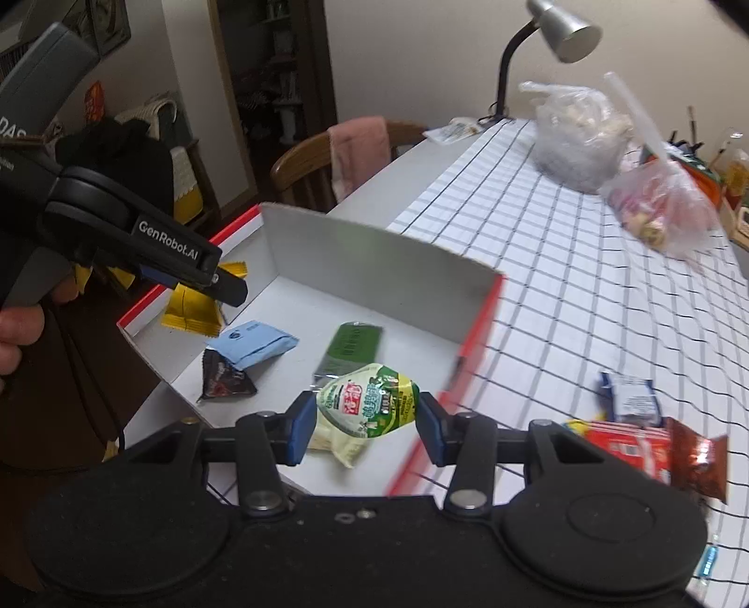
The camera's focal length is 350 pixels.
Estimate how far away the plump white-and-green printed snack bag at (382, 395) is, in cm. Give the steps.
Physical size ≈ 3.8 cm
Endpoints: (329, 420), (412, 382)
Size in the image = √((412 - 329)² + (420 - 382)²) = 91 px
Depth = focal length · physical size / size in the image = 350 · 3.8 / 91 = 14.6 cm
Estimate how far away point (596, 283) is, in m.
0.39
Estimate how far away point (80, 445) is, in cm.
100.3
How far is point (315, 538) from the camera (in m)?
0.05
